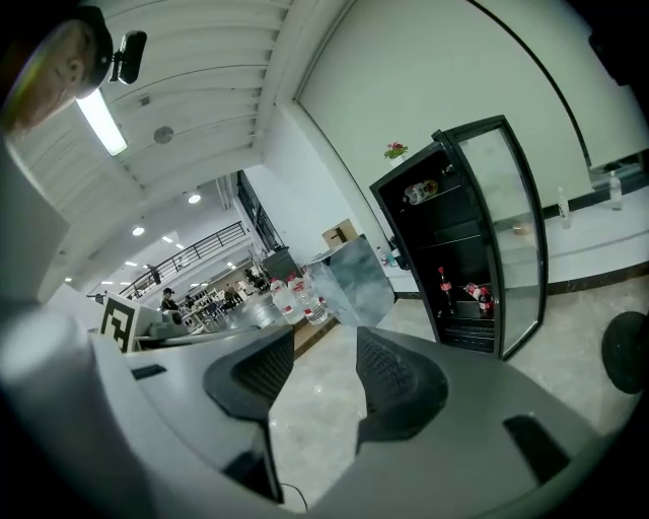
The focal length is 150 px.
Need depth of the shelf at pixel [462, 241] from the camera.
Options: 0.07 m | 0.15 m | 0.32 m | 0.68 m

0.68 m

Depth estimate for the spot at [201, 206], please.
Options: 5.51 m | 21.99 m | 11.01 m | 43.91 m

5.51 m

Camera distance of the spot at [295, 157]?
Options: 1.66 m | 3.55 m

1.66 m

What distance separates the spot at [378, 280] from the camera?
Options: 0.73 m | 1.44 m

1.44 m

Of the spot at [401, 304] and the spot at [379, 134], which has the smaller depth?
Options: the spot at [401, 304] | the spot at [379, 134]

the spot at [379, 134]

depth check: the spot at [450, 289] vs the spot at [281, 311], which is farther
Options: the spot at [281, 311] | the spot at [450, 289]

the spot at [281, 311]

